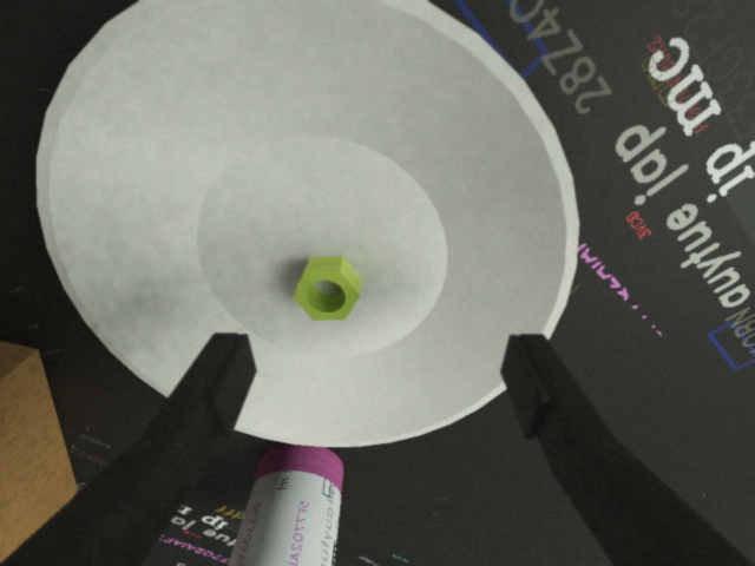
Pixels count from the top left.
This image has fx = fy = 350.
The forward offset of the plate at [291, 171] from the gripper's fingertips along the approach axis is 3.9 cm.
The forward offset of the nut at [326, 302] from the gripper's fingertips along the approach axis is 3.4 cm.
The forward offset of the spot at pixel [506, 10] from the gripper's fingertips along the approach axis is 4.2 cm.
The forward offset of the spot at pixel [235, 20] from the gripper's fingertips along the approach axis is 2.4 cm.
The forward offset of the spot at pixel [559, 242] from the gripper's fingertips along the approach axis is 2.0 cm.
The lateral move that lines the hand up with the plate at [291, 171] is 2.6 cm to the left.
